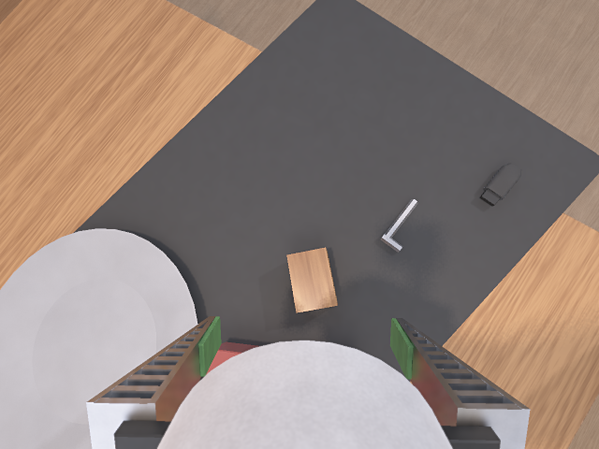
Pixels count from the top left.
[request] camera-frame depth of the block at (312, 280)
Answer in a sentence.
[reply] It's about 0.266 metres away.
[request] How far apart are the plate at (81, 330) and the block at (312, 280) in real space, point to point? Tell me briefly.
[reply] Looks like 0.245 metres.
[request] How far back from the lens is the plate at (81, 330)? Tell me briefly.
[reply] Around 0.312 metres.
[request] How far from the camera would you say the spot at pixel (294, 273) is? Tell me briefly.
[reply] Depth: 0.269 metres.
